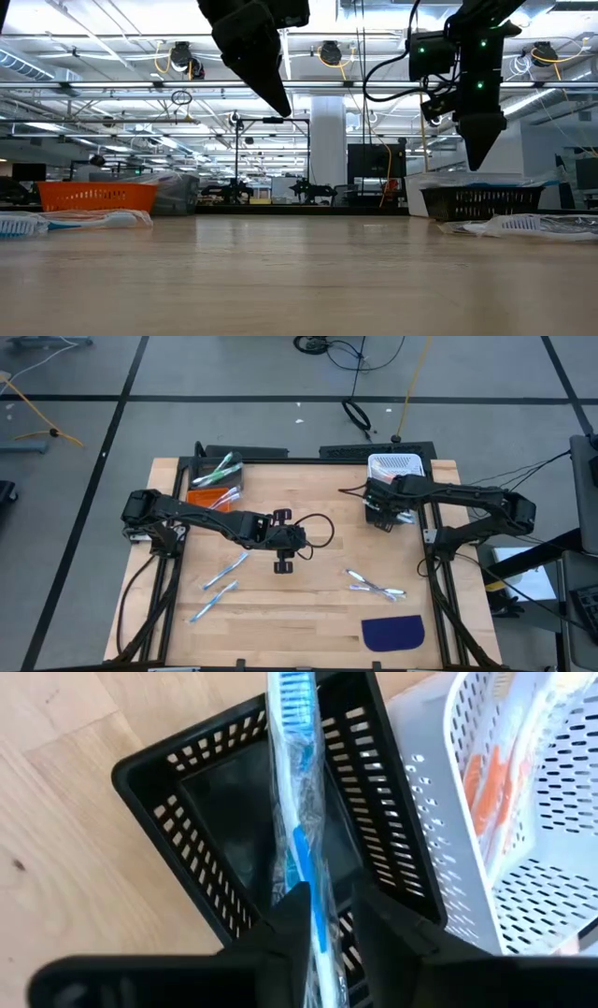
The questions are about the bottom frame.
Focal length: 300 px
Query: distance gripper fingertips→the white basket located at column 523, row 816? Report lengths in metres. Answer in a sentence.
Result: Distance from the claw tips to the white basket located at column 523, row 816 is estimated at 0.222 metres.
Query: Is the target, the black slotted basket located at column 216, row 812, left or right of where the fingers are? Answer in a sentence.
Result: To grasp the black slotted basket located at column 216, row 812, the jaws have to slide left.
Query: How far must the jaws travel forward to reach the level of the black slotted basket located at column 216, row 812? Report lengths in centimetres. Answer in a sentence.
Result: To be level with the black slotted basket located at column 216, row 812, the gripper must still advance 6.8 centimetres.
